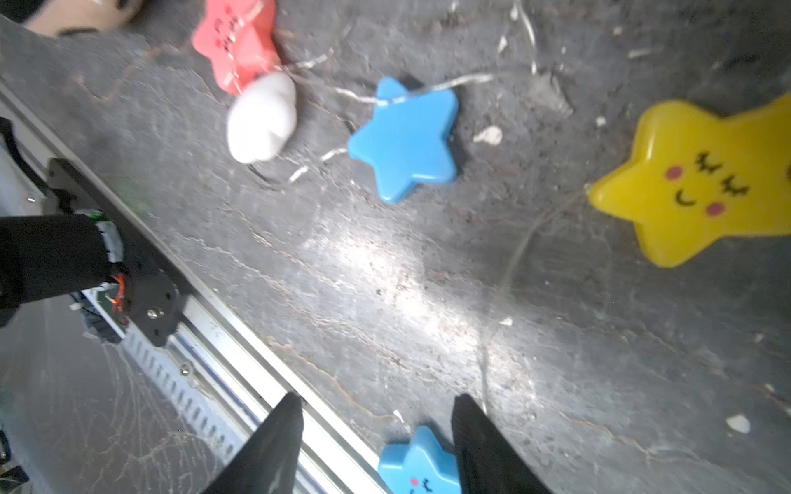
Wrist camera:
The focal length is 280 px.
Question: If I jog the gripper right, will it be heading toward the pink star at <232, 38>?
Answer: no

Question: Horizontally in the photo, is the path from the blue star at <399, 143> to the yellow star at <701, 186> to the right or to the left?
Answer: right

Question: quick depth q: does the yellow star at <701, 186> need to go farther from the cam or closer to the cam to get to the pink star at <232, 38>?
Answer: farther

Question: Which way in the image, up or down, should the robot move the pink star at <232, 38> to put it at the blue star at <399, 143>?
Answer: down

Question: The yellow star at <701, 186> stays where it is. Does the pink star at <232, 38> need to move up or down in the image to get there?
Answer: down

